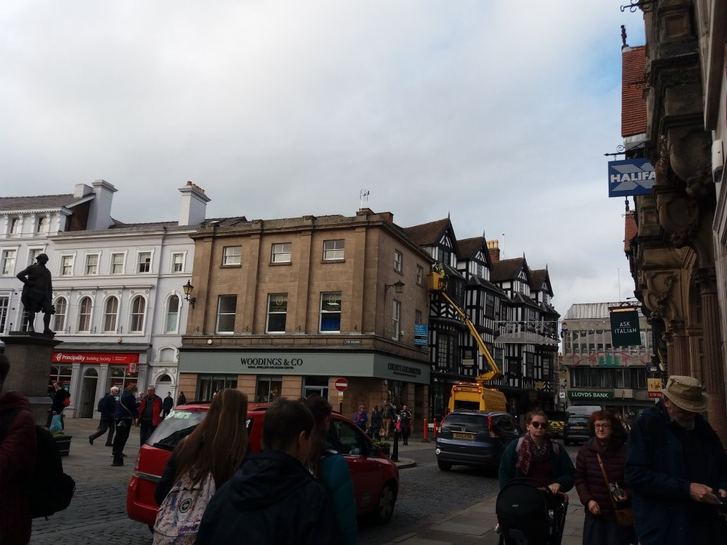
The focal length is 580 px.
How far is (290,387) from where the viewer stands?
3103 cm

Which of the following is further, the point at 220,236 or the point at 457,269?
the point at 457,269

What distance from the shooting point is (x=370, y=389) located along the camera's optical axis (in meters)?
30.2

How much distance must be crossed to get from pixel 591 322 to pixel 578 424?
4575 cm

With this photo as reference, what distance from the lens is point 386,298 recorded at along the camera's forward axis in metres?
31.9

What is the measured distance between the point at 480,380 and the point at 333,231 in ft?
41.3

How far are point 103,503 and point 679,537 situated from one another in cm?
870

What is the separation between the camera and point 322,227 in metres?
32.4

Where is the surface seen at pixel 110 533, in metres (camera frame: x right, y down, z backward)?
(-3.28, 3.39, -7.48)

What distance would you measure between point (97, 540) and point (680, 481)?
21.5 ft

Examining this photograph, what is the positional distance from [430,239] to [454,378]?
10072 mm

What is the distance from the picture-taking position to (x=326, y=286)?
104ft

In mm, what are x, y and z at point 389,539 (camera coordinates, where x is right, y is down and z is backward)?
(354, 3676, -7945)

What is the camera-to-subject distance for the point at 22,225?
3988cm

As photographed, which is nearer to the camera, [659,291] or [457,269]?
[659,291]

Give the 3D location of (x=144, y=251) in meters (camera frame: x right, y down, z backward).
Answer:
(-14.03, -1.37, -36.84)

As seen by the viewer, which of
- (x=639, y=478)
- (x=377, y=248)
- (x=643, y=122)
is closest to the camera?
(x=639, y=478)

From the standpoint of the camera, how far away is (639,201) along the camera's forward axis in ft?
53.0

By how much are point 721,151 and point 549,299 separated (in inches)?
2441

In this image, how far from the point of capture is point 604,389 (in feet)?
213

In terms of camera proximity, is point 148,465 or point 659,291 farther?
point 659,291

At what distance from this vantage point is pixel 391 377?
31203mm

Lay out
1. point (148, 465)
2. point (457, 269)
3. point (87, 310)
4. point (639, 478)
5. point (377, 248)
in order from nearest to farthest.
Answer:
point (639, 478) → point (148, 465) → point (377, 248) → point (87, 310) → point (457, 269)
